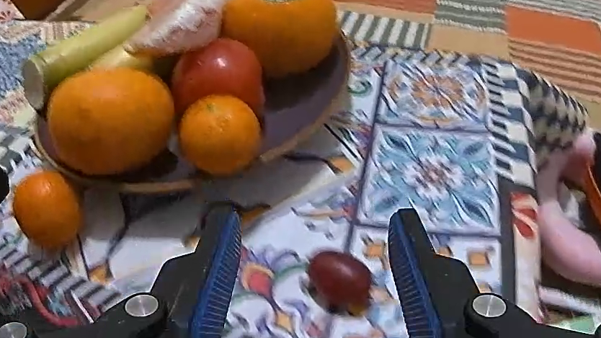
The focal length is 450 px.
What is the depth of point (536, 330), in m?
0.068
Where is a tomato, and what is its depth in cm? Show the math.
Pixel: (220, 73)
Endpoints: (170, 78), (262, 78)
Size in the image = 262 - 170 = 92 px
True size ≈ 4.5 cm
Depth = focal length · true size / size in the image = 450 · 4.5 / 92 = 22.0 cm
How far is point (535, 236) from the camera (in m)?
0.181
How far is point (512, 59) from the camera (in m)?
0.607
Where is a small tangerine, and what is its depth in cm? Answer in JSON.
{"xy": [220, 134], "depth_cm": 17.6}
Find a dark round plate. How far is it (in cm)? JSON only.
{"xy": [317, 98], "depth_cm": 23.6}
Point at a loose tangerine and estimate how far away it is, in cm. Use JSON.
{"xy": [47, 210], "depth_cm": 17.0}
